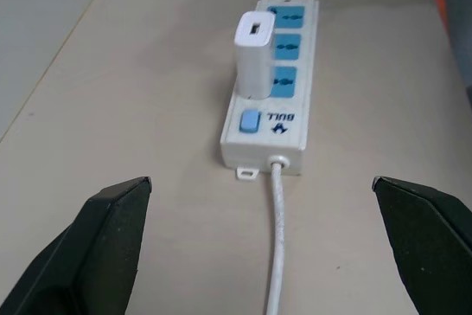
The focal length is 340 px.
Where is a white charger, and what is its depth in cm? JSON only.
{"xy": [257, 24], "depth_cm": 21.8}
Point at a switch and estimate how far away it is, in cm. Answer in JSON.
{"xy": [251, 115], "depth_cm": 22.9}
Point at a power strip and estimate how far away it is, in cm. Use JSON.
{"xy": [264, 132], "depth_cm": 22.6}
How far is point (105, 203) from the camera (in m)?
0.074
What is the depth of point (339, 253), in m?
0.206
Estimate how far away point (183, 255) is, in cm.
21.5
